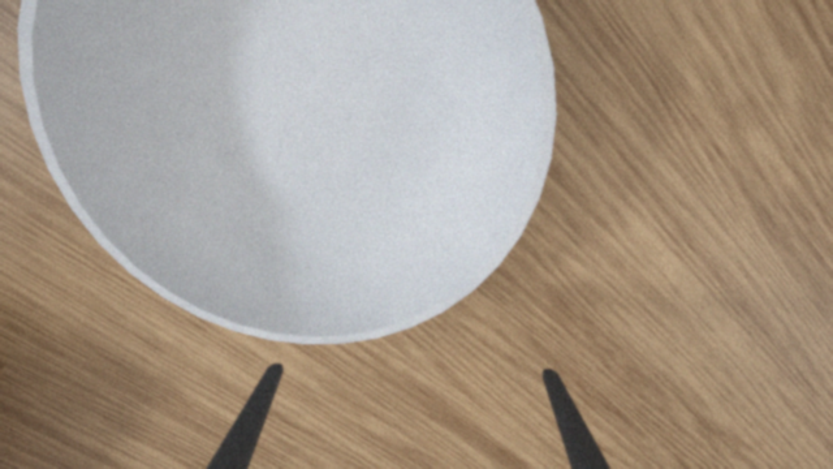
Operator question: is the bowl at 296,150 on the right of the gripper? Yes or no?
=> No
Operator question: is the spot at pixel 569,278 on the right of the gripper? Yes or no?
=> Yes
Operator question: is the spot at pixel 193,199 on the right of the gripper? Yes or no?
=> No
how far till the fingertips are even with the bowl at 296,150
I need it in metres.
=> About 0.040 m
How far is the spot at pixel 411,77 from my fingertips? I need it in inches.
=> About 3.5 in
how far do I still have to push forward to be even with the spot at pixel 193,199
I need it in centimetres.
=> About 3.2 cm
